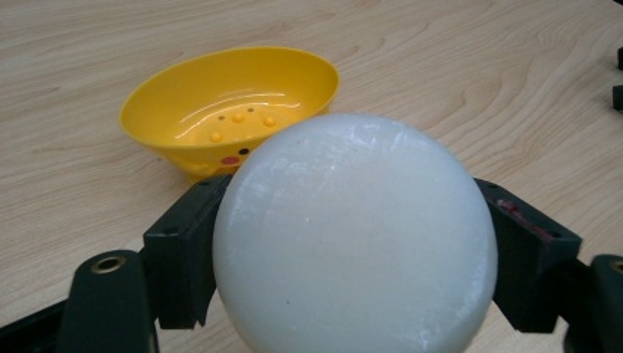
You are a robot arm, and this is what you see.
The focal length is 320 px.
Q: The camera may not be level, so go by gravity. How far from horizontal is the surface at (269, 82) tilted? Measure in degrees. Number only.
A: 61
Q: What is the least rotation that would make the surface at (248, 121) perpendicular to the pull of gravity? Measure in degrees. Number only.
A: 1
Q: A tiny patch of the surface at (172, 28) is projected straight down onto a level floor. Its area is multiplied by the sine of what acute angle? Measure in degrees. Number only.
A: 90
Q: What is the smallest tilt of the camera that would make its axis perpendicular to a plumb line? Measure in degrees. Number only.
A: 56
